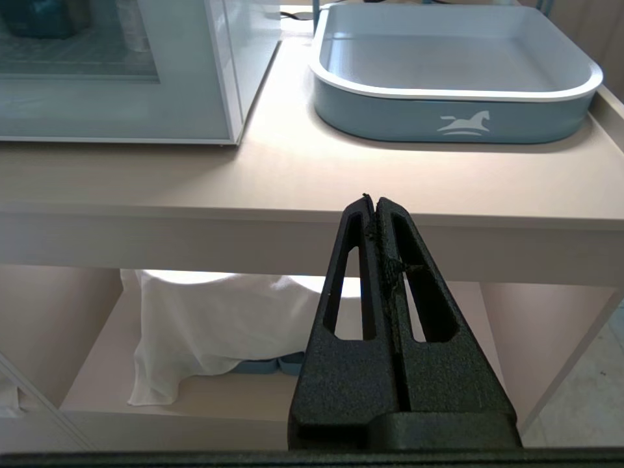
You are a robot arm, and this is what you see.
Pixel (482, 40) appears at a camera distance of 67.9 centimeters.
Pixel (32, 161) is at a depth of 46.1 centimeters.
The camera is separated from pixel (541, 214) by 37.1 centimeters.
